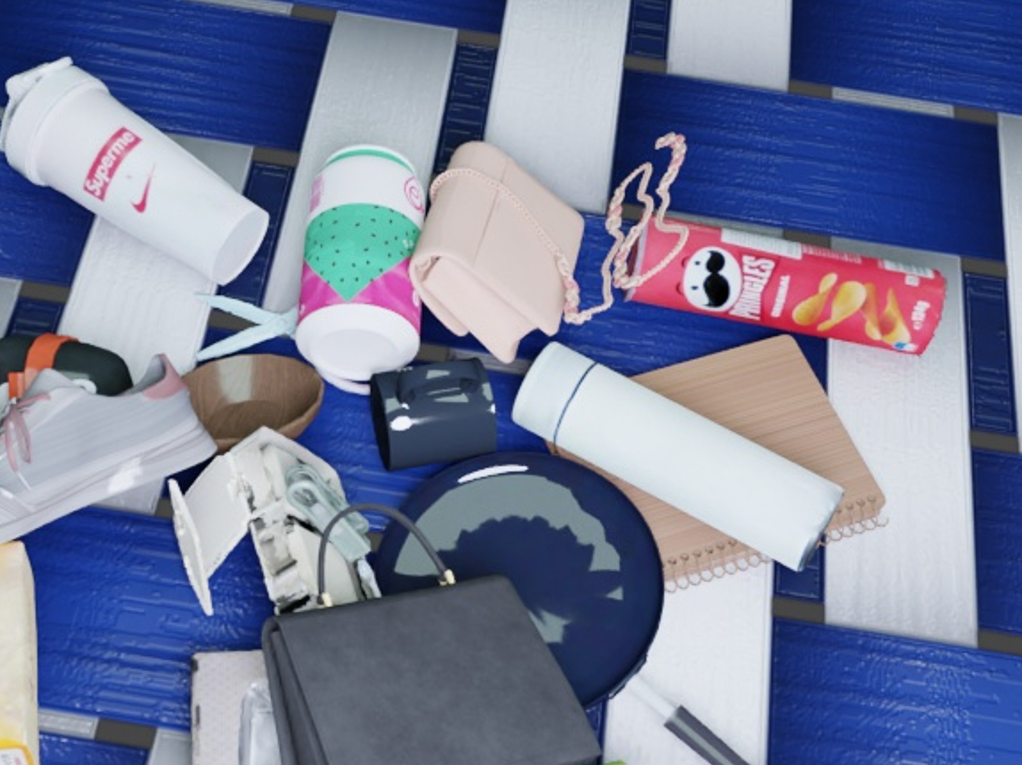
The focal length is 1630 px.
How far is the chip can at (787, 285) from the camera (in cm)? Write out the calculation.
Edges: (636, 253), (942, 314)
True size across the view: about 23.8 cm
Apparent size = sqrt((942 - 636)^2 + (314 - 253)^2) = 312 px
Depth = focal length * true size / apparent size = 1630 * 23.8 / 312 = 124.3 cm
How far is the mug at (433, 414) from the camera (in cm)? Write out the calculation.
Edges: (370, 412), (496, 412)
True size across the view: about 8.8 cm
Apparent size = 496 - 370 = 126 px
Depth = focal length * true size / apparent size = 1630 * 8.8 / 126 = 113.8 cm
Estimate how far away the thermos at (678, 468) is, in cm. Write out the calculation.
Edges: (525, 377), (826, 531)
True size across the view: about 23.6 cm
Apparent size = sqrt((826 - 525)^2 + (531 - 377)^2) = 338 px
Depth = focal length * true size / apparent size = 1630 * 23.6 / 338 = 113.8 cm
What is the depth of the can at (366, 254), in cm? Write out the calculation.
Edges: (376, 145), (348, 391)
True size across the view: about 18.3 cm
Apparent size = sqrt((376 - 348)^2 + (391 - 145)^2) = 248 px
Depth = focal length * true size / apparent size = 1630 * 18.3 / 248 = 120.3 cm
